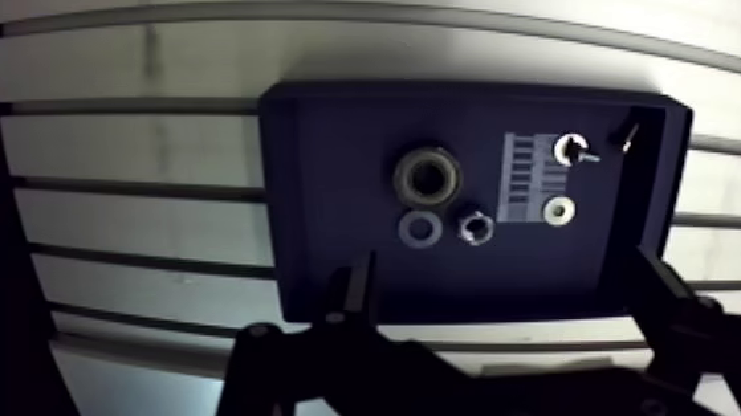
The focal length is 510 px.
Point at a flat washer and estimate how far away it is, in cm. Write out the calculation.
Location: (418, 231)
Edge pixels: (398, 229), (442, 229)
Apparent size = 442 - 398 = 44 px
True size: about 2.3 cm
Distance = focal length * true size / apparent size = 510 * 2.3 / 44 = 26.7 cm
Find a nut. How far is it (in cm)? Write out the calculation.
Location: (475, 228)
Edge pixels: (461, 219), (491, 237)
Apparent size = sqrt((491 - 461)^2 + (237 - 219)^2) = 35 px
True size: about 1.8 cm
Distance = focal length * true size / apparent size = 510 * 1.8 / 35 = 26.2 cm
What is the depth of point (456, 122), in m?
0.250
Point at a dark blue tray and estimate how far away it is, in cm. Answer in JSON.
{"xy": [294, 215], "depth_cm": 25.9}
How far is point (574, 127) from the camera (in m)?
0.251
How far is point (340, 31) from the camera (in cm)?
23.5
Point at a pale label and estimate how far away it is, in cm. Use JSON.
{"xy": [522, 175], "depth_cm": 26.1}
